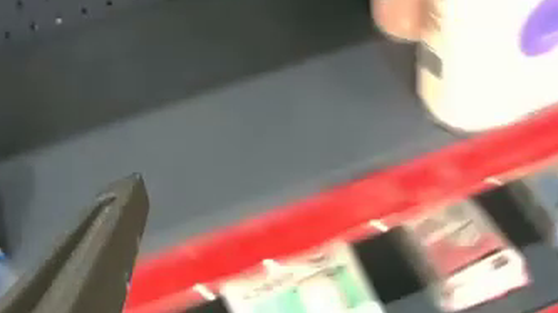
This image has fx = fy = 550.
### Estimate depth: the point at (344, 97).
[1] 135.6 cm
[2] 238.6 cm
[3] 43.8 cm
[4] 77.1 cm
3

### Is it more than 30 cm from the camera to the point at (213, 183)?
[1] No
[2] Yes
2

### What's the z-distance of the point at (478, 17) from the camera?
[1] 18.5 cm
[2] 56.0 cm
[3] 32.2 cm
3

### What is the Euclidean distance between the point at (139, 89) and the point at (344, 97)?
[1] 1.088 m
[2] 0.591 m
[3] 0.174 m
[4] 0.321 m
3

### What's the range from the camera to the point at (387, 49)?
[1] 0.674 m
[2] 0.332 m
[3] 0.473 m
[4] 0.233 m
3

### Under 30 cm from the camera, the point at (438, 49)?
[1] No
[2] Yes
1

